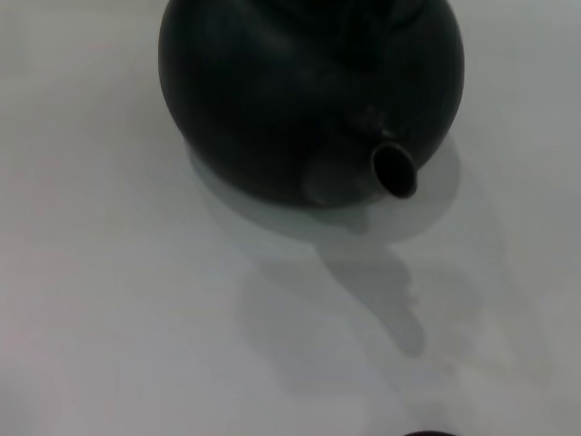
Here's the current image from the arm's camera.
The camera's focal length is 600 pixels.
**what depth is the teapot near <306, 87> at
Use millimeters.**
203 millimeters

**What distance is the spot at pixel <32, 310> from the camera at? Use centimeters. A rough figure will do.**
22 centimeters

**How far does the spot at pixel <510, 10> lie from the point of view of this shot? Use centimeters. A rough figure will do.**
39 centimeters

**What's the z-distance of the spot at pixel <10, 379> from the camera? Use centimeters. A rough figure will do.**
20 centimeters

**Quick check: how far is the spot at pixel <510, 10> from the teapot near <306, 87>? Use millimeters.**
248 millimeters

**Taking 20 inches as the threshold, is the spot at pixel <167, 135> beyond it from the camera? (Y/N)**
N

